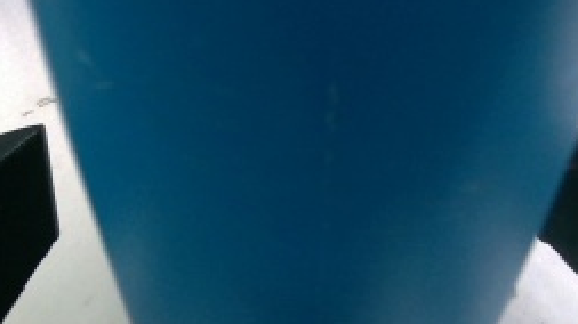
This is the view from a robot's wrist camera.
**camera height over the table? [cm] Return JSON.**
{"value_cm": 13.9}

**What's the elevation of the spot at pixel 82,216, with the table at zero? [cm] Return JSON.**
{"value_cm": 0.0}

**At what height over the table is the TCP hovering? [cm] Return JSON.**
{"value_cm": 6.1}

